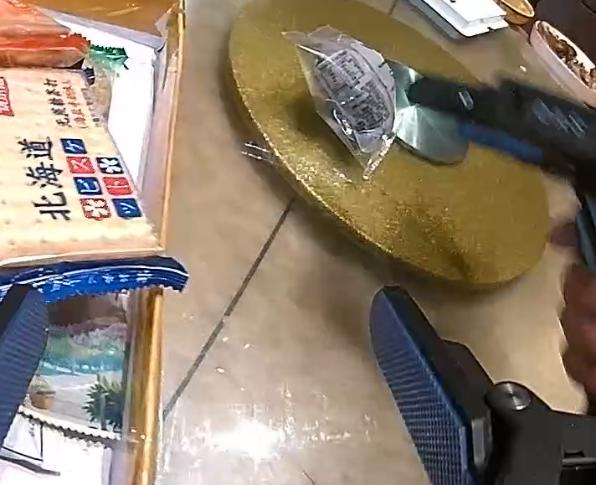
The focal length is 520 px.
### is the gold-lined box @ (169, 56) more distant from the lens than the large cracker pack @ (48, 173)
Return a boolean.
true

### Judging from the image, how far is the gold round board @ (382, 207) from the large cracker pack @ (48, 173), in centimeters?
I'd say 23.3 centimeters.

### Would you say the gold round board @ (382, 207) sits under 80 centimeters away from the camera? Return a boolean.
true

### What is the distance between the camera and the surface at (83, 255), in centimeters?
It's 13.8 centimeters away.

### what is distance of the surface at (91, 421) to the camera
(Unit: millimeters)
158 millimeters from the camera.

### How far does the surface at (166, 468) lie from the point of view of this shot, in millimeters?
Estimated at 211 millimeters.

